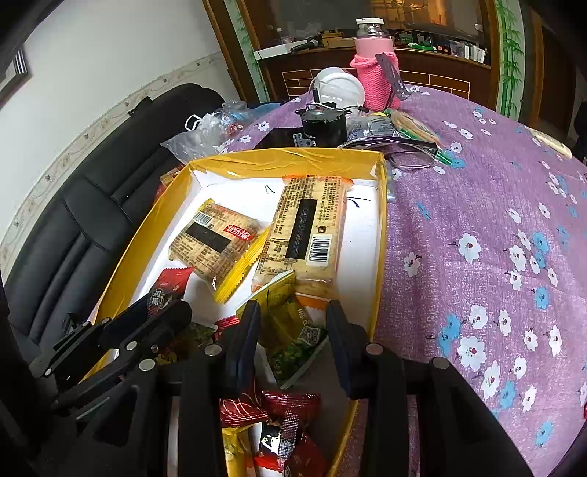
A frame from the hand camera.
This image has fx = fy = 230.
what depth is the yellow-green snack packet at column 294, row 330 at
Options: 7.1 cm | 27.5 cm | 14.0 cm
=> 14.0 cm
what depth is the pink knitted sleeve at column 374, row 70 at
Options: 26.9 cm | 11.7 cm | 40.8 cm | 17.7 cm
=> 26.9 cm
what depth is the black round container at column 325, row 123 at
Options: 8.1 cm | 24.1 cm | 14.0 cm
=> 24.1 cm
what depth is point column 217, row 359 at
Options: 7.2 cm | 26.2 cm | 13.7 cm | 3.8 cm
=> 7.2 cm
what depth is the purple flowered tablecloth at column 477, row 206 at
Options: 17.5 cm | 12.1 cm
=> 17.5 cm
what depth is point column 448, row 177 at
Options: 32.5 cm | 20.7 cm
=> 20.7 cm
